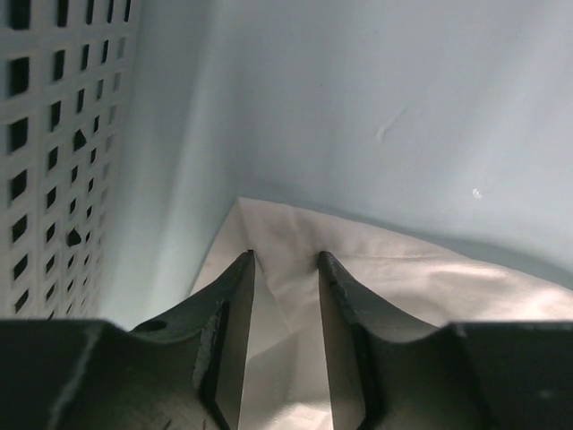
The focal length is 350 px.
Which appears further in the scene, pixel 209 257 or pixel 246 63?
pixel 209 257

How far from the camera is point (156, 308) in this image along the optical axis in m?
0.172

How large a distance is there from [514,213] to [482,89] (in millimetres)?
48

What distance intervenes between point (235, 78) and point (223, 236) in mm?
63

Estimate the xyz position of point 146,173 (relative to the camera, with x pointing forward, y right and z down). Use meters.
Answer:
(0.142, -0.058, -0.018)

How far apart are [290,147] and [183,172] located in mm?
45

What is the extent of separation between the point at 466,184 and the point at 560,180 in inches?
1.21

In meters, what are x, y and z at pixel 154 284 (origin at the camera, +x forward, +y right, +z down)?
(0.166, -0.064, 0.032)

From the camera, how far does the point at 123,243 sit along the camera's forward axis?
158mm

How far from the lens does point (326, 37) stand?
4.43 inches

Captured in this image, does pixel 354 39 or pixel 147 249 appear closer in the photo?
pixel 354 39

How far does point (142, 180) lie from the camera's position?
14.4cm

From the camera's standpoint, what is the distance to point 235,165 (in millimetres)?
135

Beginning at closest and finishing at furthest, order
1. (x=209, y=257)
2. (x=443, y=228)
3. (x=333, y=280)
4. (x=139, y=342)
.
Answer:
(x=139, y=342)
(x=333, y=280)
(x=443, y=228)
(x=209, y=257)

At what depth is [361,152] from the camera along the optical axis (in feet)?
0.416

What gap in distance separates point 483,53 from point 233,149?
9.0cm

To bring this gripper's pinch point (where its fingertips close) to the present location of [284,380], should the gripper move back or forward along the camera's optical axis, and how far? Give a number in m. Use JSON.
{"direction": "forward", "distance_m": 0.026}

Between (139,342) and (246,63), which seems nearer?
(139,342)

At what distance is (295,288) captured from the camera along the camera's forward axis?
0.151 m

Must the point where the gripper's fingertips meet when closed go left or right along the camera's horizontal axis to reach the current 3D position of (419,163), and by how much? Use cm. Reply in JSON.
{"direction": "right", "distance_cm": 4.9}

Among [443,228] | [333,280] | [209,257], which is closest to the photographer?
[333,280]

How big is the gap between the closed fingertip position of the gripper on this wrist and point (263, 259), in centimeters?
0.9

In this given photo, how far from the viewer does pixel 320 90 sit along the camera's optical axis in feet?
0.394

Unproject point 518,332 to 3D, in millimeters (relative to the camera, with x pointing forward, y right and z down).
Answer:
(34, 22, 11)

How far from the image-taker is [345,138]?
12.5cm

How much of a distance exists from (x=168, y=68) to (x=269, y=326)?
0.381ft

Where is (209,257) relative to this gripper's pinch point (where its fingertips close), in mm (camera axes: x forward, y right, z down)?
(5, -33, 0)
